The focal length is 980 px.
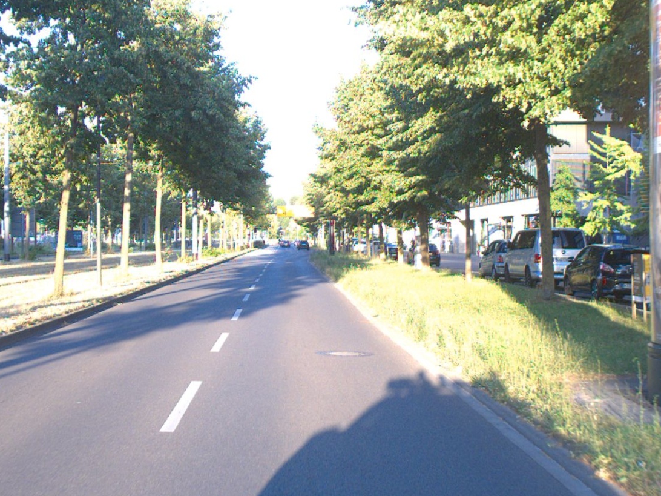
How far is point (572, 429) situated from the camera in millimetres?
7767

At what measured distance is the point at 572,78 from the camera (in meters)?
14.1

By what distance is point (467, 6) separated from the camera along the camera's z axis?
549 inches

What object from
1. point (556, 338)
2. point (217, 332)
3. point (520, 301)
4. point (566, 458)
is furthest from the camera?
point (520, 301)

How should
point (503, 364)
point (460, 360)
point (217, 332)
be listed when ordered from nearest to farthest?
point (503, 364) → point (460, 360) → point (217, 332)

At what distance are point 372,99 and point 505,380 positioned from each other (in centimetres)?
3081

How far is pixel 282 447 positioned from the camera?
7275mm

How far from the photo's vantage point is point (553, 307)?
21287 mm

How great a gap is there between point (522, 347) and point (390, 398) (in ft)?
12.7

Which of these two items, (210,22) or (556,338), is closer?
(556,338)

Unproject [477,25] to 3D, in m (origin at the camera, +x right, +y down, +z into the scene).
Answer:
(2.18, -3.13, 14.48)

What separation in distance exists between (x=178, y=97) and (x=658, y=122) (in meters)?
26.1

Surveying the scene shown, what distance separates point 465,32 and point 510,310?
327 inches

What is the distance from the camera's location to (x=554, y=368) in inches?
427

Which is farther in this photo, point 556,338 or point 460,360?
point 556,338

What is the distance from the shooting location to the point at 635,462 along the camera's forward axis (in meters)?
6.41

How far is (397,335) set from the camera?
1727 cm

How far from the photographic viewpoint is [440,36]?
14590 mm

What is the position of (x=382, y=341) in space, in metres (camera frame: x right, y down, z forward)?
(0.86, 1.47, 16.13)

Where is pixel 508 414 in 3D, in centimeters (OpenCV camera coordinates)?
(161, 143, 893)

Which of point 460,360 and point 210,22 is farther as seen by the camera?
point 210,22

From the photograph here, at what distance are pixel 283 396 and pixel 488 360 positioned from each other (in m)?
2.95

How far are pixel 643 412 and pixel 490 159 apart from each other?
18850mm
